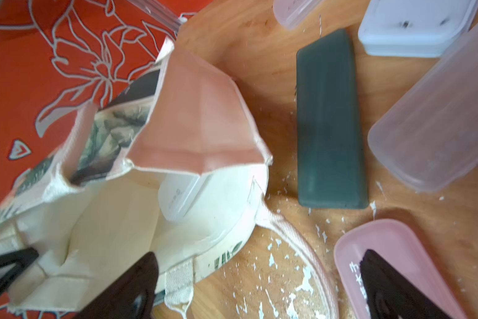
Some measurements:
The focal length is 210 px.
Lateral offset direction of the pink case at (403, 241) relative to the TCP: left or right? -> right
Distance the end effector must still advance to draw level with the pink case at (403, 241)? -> 6.2 cm
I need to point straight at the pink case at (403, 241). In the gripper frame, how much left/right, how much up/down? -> right by 12.1 cm; down by 6.1 cm
